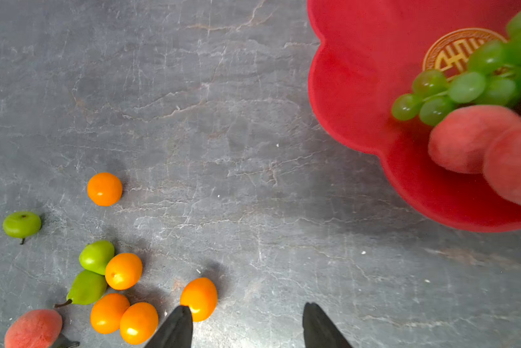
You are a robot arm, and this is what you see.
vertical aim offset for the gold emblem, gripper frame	up: 10.0 centimeters
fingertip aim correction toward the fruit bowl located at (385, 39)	right: 12.5 centimeters, then up: 11.4 centimeters
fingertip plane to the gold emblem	14.2 centimeters
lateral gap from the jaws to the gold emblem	right: 16.8 centimeters
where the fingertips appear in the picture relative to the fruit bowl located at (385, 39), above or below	below
